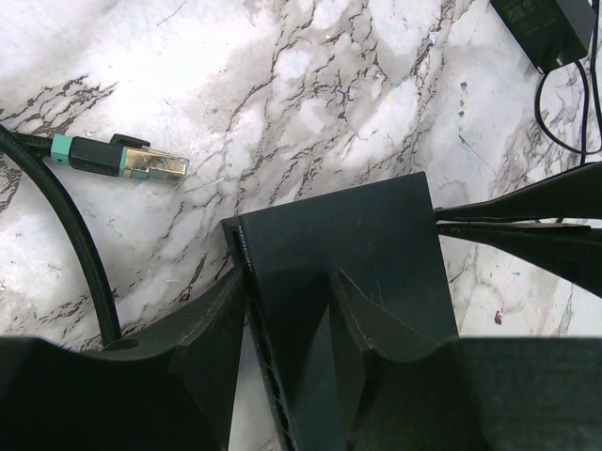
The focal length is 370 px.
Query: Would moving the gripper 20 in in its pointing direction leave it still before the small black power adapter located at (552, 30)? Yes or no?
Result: no
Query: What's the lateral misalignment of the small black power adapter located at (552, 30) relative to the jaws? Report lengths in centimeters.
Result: right by 18.0 cm
